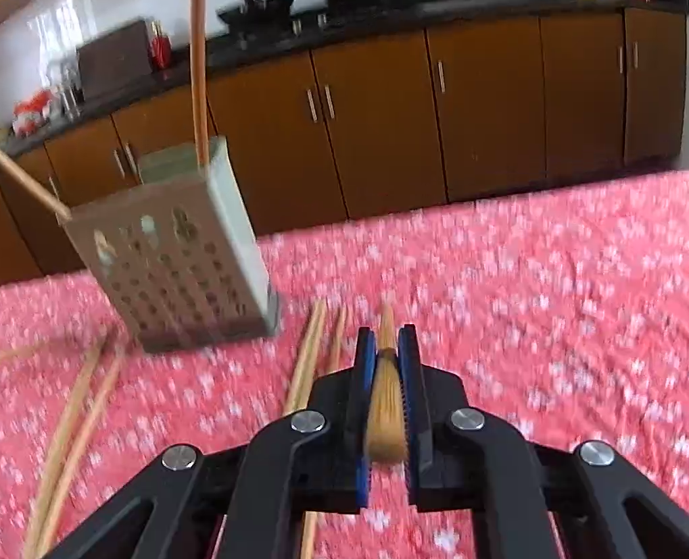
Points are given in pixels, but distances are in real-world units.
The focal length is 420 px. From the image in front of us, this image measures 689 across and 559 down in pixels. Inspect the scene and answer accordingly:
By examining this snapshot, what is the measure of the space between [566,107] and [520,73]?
0.242 m

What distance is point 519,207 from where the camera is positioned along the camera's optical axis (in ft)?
1.317

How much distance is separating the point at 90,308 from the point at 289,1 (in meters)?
1.397

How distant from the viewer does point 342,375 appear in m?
0.103

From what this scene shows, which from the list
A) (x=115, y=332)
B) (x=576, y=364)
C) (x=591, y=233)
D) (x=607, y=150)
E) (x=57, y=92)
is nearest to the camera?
(x=576, y=364)

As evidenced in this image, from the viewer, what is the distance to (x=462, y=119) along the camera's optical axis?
1359 mm

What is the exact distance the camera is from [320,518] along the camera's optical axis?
204mm

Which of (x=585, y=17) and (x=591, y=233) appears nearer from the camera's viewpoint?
(x=591, y=233)

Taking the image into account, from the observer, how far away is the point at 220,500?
0.071 m

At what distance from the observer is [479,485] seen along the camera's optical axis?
0.066 metres

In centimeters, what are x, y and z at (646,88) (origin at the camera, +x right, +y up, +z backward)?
(122.8, 75.9, -124.3)

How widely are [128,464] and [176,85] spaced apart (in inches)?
52.78

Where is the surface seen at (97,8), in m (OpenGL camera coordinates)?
(-1.292, 1.285, -1.482)

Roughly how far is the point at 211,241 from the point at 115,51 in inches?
76.98

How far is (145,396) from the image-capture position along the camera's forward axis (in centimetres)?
30.1

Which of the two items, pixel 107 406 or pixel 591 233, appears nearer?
pixel 107 406

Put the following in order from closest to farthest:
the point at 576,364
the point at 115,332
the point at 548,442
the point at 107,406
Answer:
1. the point at 548,442
2. the point at 576,364
3. the point at 107,406
4. the point at 115,332

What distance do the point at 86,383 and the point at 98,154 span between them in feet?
4.570

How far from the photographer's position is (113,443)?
0.266 metres

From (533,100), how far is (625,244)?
1.247m

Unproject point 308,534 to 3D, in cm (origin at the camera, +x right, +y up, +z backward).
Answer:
(-2.3, -13.9, -19.6)

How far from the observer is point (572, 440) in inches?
7.85

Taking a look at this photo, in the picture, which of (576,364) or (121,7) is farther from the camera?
(121,7)
